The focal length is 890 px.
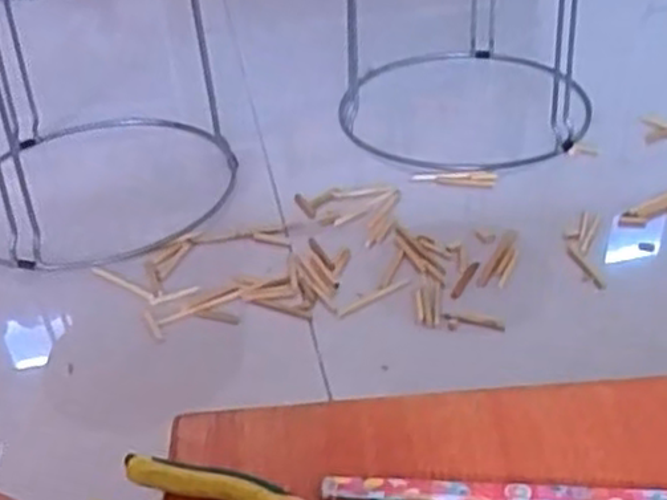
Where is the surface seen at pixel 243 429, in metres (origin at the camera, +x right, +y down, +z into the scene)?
(-0.050, 0.100, 0.504)

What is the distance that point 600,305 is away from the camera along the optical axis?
943 mm

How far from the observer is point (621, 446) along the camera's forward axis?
1.527 feet

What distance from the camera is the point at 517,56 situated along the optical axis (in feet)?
4.72

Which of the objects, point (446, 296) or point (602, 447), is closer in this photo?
point (602, 447)

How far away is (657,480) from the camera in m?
0.45

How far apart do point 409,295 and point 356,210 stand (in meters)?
0.18

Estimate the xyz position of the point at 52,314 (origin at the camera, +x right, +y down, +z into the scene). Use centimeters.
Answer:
(-29.9, 6.9, 96.0)

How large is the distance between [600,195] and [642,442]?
75.8cm

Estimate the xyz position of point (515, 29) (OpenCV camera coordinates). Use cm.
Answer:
(29.0, -35.1, 140.2)

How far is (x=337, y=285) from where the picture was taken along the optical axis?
0.98 m

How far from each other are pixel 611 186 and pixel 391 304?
0.41 m

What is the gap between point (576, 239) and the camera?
1012mm

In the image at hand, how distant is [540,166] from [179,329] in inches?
21.05

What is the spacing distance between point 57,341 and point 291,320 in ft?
0.79

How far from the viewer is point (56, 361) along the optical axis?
91.3 centimetres

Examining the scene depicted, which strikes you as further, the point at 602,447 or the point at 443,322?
the point at 443,322

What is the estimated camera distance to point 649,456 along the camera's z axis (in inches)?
18.10

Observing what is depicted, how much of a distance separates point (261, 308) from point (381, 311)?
128 mm

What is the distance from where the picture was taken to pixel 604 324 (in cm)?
92.5
